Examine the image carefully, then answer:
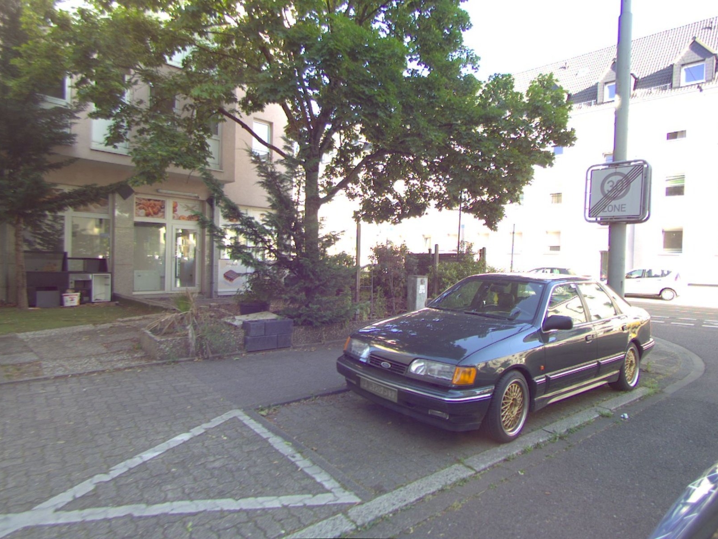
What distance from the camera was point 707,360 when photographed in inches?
297

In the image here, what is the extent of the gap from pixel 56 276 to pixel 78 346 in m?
6.10

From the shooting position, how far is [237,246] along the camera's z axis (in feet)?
21.8

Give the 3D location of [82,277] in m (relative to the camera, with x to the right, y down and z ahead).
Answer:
(-7.19, 0.21, 11.37)

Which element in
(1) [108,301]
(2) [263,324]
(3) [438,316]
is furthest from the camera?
(1) [108,301]

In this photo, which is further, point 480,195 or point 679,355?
point 480,195

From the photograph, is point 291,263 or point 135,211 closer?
point 291,263

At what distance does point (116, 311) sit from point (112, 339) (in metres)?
4.22

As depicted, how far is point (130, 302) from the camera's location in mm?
11343

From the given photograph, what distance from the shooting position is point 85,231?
1672 centimetres

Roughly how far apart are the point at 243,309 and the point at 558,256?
2663 centimetres

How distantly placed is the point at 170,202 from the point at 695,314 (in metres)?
16.8

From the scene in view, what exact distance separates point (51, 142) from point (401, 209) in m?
9.68

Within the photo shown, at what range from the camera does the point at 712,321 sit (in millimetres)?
12352

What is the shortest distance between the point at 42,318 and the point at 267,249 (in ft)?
16.9

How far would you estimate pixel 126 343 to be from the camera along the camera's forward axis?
6.37m

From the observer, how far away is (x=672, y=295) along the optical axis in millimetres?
22439

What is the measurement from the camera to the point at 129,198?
1291cm

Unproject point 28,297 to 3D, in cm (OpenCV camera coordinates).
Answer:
(-800, 65, 1054)

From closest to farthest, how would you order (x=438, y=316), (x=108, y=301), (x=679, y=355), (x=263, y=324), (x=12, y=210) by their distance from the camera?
(x=438, y=316) < (x=263, y=324) < (x=679, y=355) < (x=12, y=210) < (x=108, y=301)

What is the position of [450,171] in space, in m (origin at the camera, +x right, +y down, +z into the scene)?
(1.87, -1.93, 9.17)

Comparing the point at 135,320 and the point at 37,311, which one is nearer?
the point at 135,320

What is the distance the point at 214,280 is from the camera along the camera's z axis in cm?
1487
